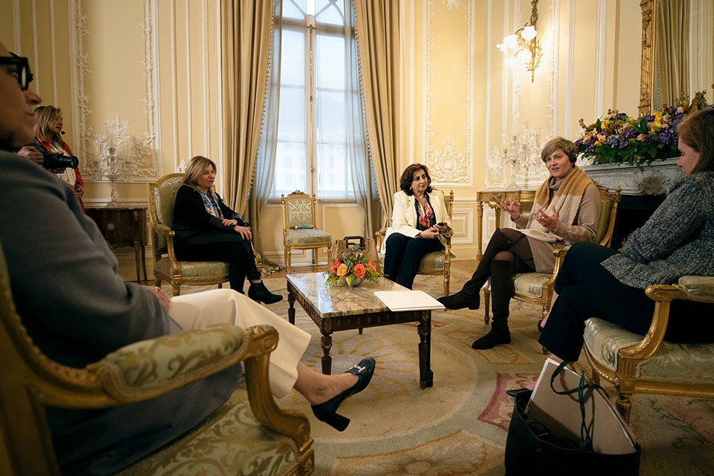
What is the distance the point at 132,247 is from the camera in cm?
433

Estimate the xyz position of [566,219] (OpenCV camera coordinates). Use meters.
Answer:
(1.30, -0.12, 2.52)

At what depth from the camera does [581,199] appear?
8.15 feet

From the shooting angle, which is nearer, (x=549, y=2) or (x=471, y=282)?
(x=471, y=282)

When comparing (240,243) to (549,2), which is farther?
(549,2)

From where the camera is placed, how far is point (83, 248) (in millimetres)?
742

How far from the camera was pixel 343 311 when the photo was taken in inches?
72.0

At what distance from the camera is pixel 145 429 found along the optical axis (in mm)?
809

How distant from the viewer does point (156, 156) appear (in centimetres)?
445

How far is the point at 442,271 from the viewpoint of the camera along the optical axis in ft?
10.4

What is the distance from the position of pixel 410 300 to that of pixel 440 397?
447 mm

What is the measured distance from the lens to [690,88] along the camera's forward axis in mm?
2787

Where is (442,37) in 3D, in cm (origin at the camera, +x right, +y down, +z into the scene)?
(112, -262, 532)

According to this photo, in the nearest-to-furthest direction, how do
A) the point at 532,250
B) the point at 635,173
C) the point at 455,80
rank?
the point at 532,250 < the point at 635,173 < the point at 455,80

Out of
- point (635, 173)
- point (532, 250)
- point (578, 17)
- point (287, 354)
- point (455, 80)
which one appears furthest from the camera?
point (455, 80)

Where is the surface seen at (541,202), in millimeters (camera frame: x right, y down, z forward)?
(1264, -242, 2783)

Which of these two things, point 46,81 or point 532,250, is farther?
point 46,81

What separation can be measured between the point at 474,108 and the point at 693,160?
4.29 m

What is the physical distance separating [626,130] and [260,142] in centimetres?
369

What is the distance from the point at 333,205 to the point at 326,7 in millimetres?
2424

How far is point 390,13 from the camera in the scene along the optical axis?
511 centimetres

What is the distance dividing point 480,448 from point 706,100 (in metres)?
2.80

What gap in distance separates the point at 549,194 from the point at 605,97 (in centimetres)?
146
